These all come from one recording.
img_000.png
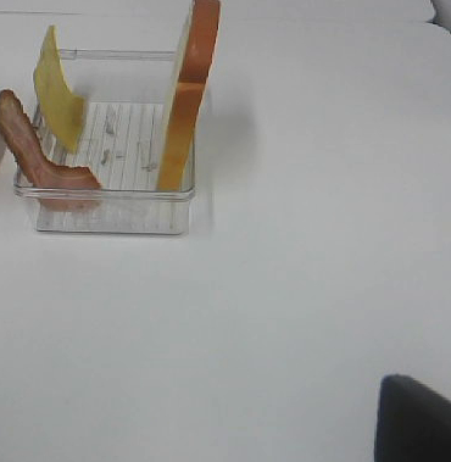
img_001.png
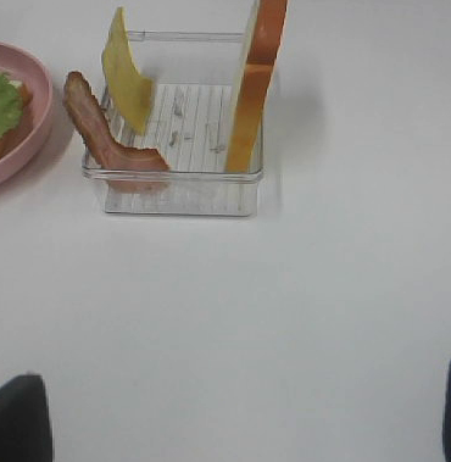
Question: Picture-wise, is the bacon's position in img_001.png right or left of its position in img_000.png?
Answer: right

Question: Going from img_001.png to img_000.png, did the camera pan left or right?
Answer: right

